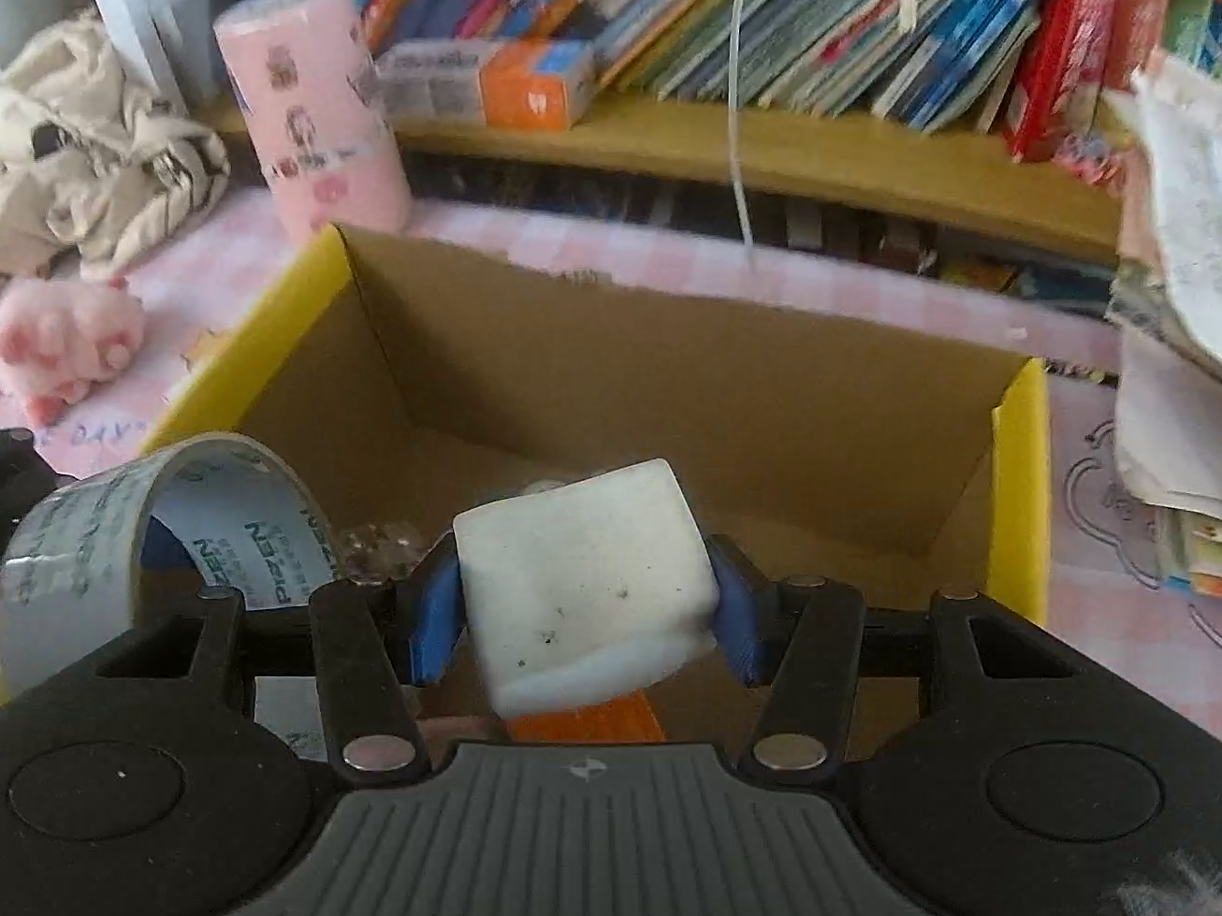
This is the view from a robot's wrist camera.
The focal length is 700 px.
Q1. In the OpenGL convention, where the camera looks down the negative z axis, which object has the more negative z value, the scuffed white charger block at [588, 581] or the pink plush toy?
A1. the pink plush toy

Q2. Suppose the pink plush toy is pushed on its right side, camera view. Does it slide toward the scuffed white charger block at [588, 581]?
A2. no

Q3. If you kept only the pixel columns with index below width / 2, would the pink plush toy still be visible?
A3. yes

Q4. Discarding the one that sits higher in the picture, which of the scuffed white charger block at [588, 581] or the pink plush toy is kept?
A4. the scuffed white charger block

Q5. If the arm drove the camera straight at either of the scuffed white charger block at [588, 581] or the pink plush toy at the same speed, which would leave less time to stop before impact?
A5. the scuffed white charger block

